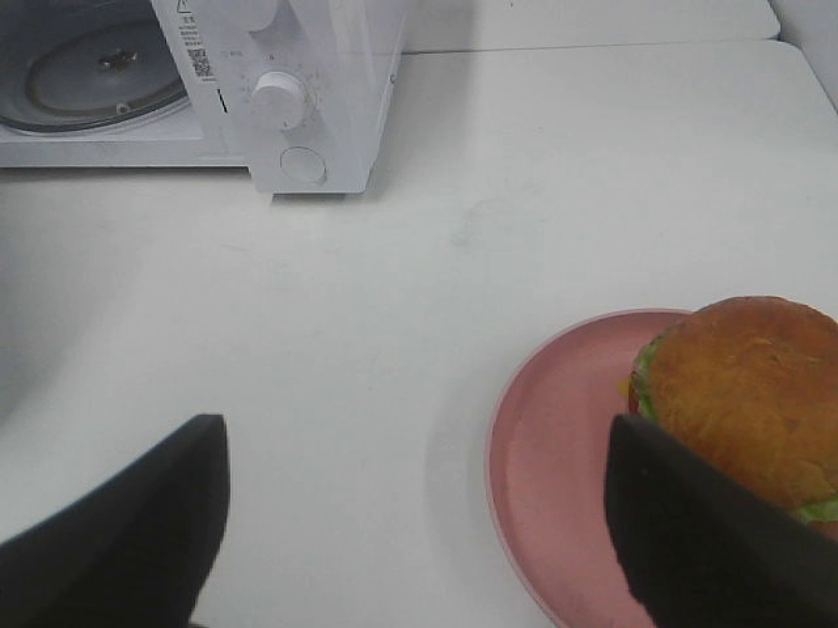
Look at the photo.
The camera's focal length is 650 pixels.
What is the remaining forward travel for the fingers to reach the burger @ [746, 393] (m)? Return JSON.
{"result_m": 0.117}
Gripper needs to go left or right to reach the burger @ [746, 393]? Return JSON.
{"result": "right"}
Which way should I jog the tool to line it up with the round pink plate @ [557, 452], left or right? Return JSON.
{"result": "right"}
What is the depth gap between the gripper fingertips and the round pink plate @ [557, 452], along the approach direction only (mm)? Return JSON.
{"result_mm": 214}
